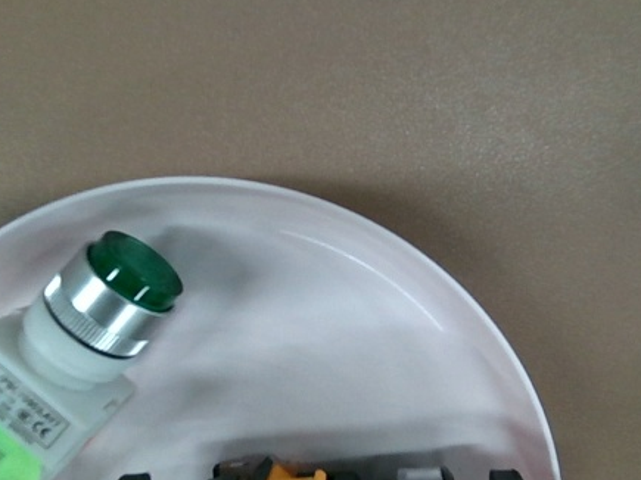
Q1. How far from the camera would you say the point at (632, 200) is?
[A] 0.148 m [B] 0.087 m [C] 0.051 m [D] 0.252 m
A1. A

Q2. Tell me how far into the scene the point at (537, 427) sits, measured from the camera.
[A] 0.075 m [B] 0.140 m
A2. B

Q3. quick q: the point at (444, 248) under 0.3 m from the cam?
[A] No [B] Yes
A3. B

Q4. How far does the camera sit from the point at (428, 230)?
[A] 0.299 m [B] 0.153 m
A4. B

